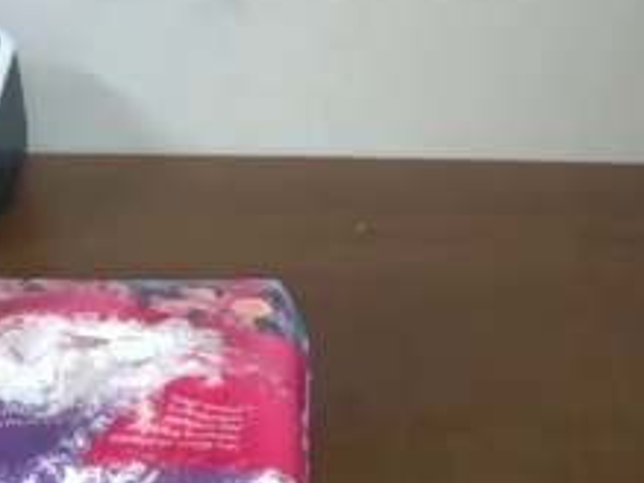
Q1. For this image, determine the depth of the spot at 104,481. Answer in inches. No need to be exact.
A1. 11in, roughly.

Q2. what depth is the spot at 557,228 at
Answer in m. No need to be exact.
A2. About 0.55m.

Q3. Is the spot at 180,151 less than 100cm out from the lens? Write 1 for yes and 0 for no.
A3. 1

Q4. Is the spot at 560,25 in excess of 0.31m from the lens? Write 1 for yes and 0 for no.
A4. 1

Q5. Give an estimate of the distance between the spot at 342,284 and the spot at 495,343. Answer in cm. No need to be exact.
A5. My estimate is 9cm.

